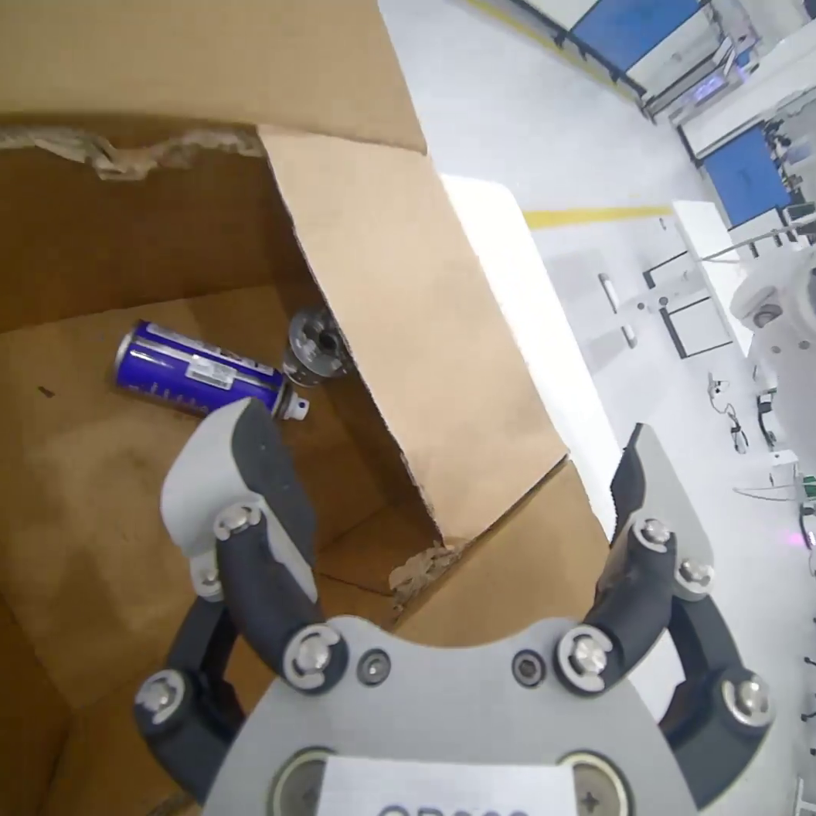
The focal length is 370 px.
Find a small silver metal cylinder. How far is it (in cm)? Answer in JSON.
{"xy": [317, 357], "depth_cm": 26.5}
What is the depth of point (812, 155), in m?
4.150
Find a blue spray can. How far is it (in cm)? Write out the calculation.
Location: (195, 373)
Opposite edges: (200, 413), (222, 349)
Size in the image = √((222 − 200)² + (413 − 349)²) = 68 px
Real size ≈ 4.4 cm
Distance = focal length × real size ÷ size in the image = 370 × 4.4 ÷ 68 = 23.9 cm
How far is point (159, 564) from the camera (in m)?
0.222
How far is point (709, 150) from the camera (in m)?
4.140
